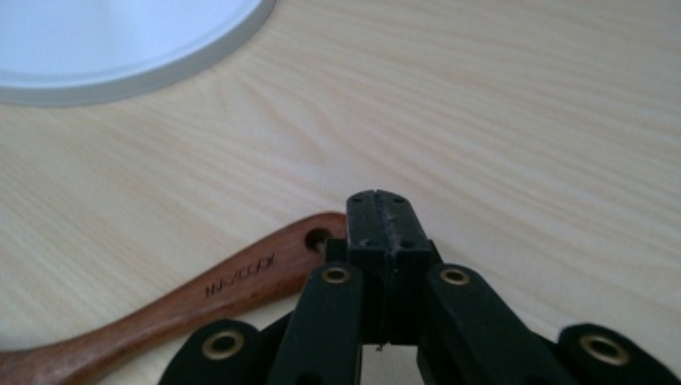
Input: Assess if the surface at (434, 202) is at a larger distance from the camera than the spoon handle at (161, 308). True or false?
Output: true
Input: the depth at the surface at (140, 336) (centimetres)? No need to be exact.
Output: In camera coordinates, the surface at (140, 336) has a depth of 11 centimetres.
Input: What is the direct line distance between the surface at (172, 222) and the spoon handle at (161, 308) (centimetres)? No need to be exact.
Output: The real-world distance between the surface at (172, 222) and the spoon handle at (161, 308) is approximately 4 centimetres.
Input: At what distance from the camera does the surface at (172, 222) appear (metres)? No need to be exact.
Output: Seen from the camera, the surface at (172, 222) lies at a depth of 0.15 metres.
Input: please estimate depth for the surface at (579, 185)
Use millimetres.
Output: The camera sees the surface at (579, 185) at a depth of 154 millimetres.
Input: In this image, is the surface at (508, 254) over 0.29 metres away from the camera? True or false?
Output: false
